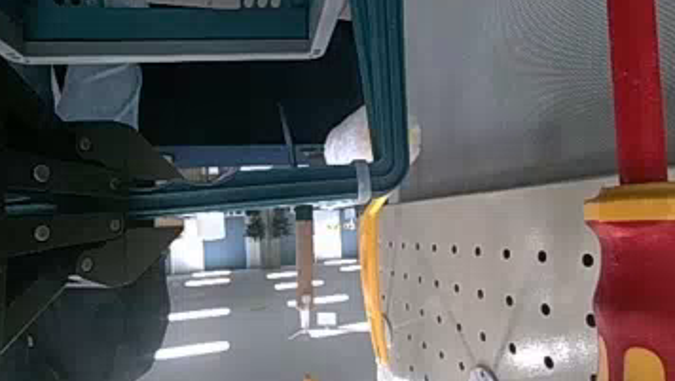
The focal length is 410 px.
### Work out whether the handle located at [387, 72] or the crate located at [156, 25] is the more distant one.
The crate.

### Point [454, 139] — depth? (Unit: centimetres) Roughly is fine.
About 36 centimetres.

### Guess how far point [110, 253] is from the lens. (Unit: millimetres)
About 122 millimetres.

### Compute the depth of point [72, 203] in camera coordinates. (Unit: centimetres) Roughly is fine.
About 12 centimetres.

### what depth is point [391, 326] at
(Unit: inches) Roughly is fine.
About 16 inches.

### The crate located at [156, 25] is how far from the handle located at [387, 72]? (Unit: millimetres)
About 165 millimetres.

